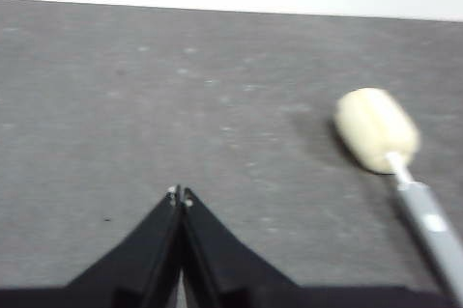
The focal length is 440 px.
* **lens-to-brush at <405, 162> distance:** 37.4 cm
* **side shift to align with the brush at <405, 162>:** Right: 19.1 cm
